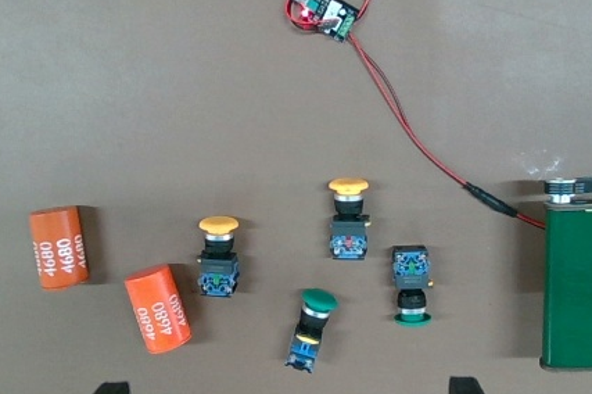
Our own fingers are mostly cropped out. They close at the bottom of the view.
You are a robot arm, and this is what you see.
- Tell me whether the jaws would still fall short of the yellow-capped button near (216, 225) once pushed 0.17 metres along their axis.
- Yes
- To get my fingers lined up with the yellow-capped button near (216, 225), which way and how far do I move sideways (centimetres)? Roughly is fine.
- 10 centimetres left
